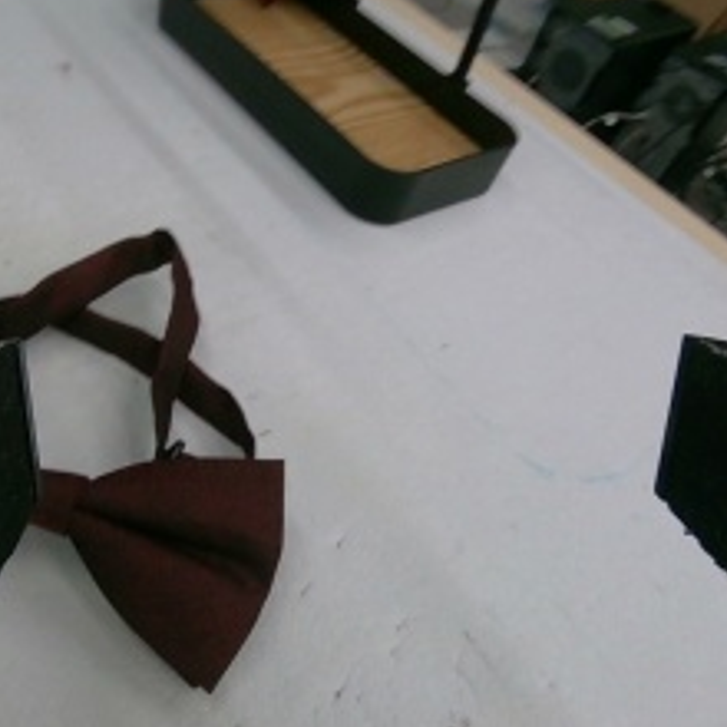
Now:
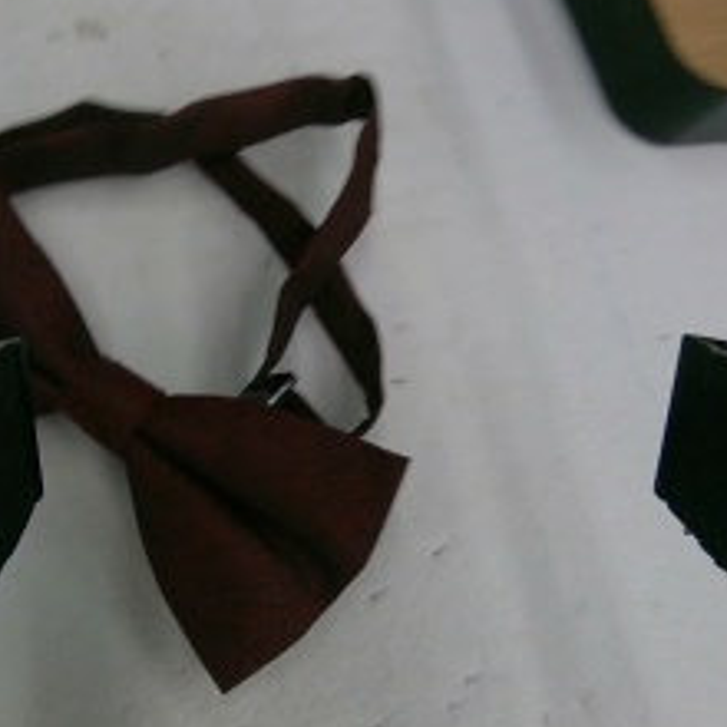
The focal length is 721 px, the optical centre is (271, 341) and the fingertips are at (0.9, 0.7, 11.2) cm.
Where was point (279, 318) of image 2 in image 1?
[157, 409]
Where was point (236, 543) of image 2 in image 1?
[178, 566]
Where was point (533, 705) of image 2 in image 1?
[452, 628]
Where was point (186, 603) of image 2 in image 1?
[153, 628]
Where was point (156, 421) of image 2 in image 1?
[90, 491]
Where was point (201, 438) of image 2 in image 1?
[128, 491]
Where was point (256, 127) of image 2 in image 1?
[94, 285]
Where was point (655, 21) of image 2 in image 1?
[354, 148]
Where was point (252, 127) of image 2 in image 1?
[92, 286]
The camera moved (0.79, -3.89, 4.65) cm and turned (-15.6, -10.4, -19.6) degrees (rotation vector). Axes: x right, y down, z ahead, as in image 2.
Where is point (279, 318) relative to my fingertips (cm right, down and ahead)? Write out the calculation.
Match in image 1: (157, 409)
Lens distortion: small
With the camera's turn undone = (157, 409) rotated by (15.6, 10.4, 19.6) degrees = (304, 195)
Disparity in y = 195 − 318 = -123 px
Pixels from centre = 195 − 341 = -146 px
Depth = (focal length × move down − pixels from centre × move ahead) / disparity = (721 × (-3.89) − (-146) × 4.65) / (-123) = (-2804.69 − (-678.9)) / (-123) = -2125.79 / (-123) = 17.3 cm
Right of the camera = (x − centre x) × depth / focal length = (279 − 271) × 17.3 / 721 = 0.2 cm
Down from the camera = (y − centre y) × depth / focal length = (318 − 341) × 17.3 / 721 = -0.6 cm
Offset = (right, down, depth) − fingertips = (0.2, -0.6, 17.3) − (0.9, 0.7, 11.2) = (-0.7, -1.3, 6.1) cm
Between the fingers? no
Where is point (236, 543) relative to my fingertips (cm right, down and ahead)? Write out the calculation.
Match in image 1: (178, 566)
Lens distortion: small
With the camera's turn undone = (178, 566) rotated by (15.6, 10.4, 19.6) degrees = (275, 345)
Disparity in y = 345 − 543 = -198 px
Pixels from centre = 345 − 341 = 4 px
Depth = (focal length × move down − pixels from centre × move ahead) / disparity = (721 × (-3.89) − 4 × 4.65) / (-198) = (-2804.69 − 18.6) / (-198) = -2823.29 / (-198) = 14.3 cm
Right of the camera = (x − centre x) × depth / focal length = (236 − 271) × 14.3 / 721 = -0.7 cm
Down from the camera = (y − centre y) × depth / focal length = (543 − 341) × 14.3 / 721 = 4.0 cm
Offset = (right, down, depth) − fingertips = (-0.7, 4.0, 14.3) − (0.9, 0.7, 11.2) = (-1.6, 3.3, 3.1) cm
Between the fingers? no
